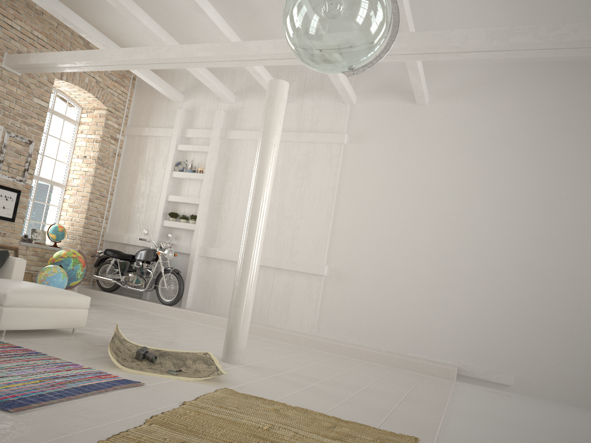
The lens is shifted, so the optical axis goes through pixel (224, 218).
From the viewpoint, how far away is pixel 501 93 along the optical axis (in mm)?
7777

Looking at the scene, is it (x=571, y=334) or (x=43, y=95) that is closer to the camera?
(x=571, y=334)

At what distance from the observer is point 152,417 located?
302 cm

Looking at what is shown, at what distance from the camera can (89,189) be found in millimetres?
10034

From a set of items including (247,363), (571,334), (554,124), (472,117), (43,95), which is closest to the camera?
(247,363)

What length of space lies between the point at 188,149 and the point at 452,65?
476 cm

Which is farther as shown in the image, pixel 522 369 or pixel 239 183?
pixel 239 183

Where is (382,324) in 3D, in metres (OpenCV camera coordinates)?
(2.45, 1.63, 7.95)

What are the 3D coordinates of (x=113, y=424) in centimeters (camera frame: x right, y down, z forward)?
(-60, 112, 280)

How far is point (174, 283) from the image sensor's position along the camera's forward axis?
921 centimetres

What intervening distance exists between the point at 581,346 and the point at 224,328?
500 centimetres

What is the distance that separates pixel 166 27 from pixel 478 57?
5.15 metres

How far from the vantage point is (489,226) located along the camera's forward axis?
7.54 meters

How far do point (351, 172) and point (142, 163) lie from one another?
13.9 feet

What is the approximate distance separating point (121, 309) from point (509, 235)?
6.21m

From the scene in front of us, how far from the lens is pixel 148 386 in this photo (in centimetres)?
378

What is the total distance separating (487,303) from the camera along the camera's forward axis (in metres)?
7.39

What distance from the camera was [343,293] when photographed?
829 centimetres

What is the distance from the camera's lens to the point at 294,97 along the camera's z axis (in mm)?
9241

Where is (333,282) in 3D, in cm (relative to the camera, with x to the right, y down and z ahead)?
(178, 105, 839)

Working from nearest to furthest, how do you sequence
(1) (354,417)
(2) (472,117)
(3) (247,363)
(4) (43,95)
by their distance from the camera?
(1) (354,417), (3) (247,363), (2) (472,117), (4) (43,95)

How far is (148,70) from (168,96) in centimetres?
91

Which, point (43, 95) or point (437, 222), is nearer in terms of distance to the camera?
point (437, 222)
